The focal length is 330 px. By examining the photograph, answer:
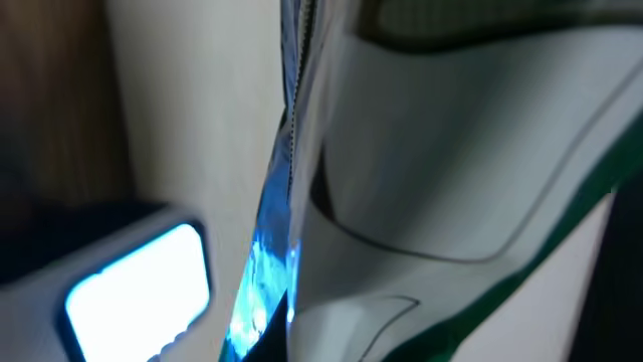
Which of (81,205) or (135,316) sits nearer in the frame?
(135,316)

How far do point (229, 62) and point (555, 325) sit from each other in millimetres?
320

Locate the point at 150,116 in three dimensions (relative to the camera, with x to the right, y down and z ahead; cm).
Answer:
(-13.0, -4.9, 25.0)

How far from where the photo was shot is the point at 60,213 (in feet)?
0.682

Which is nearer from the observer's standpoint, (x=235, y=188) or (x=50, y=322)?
(x=50, y=322)

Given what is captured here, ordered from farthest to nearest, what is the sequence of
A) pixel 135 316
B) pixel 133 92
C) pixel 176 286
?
pixel 133 92, pixel 176 286, pixel 135 316

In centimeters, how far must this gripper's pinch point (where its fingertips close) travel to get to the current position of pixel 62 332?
12.5

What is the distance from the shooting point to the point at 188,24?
22.7cm

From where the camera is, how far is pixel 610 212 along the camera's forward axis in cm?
22.5

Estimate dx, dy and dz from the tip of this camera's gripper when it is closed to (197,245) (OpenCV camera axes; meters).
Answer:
(-0.075, 0.006, 0.108)

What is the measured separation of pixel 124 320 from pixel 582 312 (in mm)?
318

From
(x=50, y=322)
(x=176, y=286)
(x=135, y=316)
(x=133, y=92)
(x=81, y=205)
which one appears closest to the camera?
(x=50, y=322)

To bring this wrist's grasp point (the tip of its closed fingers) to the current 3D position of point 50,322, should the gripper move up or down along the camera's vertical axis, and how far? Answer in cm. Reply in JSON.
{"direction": "down", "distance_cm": 2.5}

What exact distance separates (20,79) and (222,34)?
11.8 centimetres

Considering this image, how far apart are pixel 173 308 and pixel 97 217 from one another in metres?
0.071

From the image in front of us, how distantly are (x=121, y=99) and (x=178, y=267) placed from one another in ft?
0.475

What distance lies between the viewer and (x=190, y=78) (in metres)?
0.238

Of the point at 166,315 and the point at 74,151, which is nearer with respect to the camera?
the point at 166,315

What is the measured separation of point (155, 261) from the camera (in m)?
0.179

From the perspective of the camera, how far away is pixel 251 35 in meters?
0.223

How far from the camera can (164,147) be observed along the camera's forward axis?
0.256 meters

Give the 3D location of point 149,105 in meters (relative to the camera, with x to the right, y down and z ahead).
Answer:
(-0.129, -0.057, 0.247)

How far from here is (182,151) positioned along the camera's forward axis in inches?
10.05

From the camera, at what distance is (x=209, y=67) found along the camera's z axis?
0.233m

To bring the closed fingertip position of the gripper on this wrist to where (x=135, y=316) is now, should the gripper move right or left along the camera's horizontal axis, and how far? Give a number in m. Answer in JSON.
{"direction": "left", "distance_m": 0.099}

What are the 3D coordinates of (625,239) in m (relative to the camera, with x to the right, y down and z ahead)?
(0.219, 0.043, 0.231)

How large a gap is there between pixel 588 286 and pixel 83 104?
387mm
